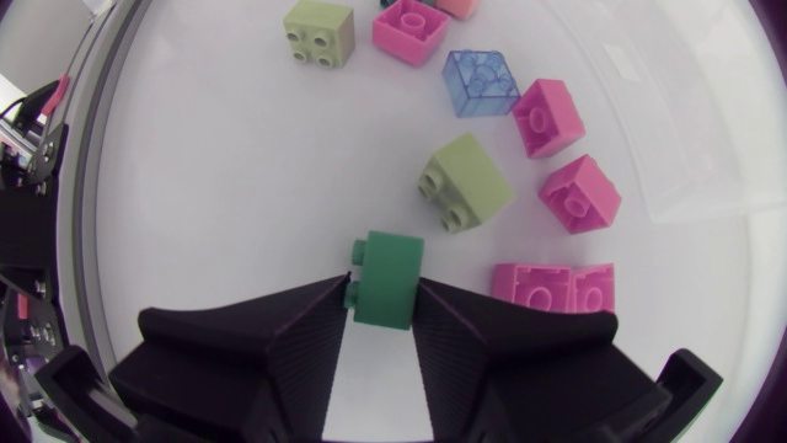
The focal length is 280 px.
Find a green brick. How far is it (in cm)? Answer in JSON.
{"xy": [391, 261], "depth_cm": 9.5}
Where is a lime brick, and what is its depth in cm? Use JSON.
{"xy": [467, 183], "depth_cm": 9.8}
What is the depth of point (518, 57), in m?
0.15
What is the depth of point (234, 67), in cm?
14.0
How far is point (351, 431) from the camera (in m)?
0.10
